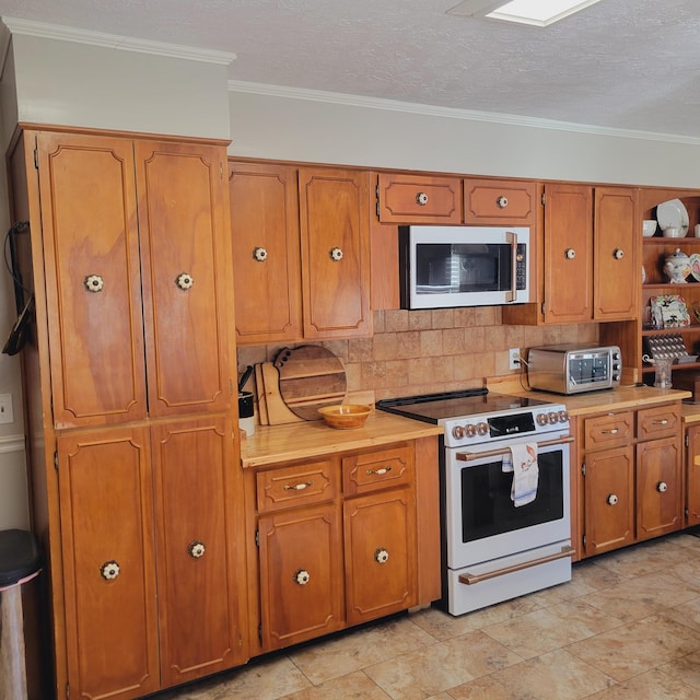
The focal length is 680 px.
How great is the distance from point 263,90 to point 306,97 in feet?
0.68

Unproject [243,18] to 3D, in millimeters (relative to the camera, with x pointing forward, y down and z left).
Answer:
(2248, -1097, 353)

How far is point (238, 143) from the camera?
9.50 ft

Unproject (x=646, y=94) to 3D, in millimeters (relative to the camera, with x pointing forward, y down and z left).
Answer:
(3293, -1237, -1438)

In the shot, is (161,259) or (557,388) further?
(557,388)

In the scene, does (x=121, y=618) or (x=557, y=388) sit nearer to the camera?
(x=121, y=618)

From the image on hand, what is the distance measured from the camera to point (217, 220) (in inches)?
102

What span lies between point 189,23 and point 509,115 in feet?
6.30

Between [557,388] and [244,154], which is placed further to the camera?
[557,388]

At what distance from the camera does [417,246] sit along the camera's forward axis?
10.9 ft

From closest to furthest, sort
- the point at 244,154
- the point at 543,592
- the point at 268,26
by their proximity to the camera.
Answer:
the point at 268,26, the point at 244,154, the point at 543,592

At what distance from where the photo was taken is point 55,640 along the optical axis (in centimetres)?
241

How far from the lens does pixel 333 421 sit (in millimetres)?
3156

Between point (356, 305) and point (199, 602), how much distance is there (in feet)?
4.80

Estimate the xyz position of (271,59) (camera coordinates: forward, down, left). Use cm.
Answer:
(264, -113, 30)

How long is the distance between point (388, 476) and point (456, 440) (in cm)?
36

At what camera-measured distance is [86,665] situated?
8.05 ft

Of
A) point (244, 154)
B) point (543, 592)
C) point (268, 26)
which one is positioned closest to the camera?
point (268, 26)

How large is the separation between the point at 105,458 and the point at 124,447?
2.9 inches

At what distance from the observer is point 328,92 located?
121 inches

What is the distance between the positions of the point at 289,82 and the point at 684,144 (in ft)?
9.08

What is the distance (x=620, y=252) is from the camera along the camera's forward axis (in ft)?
13.4

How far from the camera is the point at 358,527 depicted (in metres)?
3.01
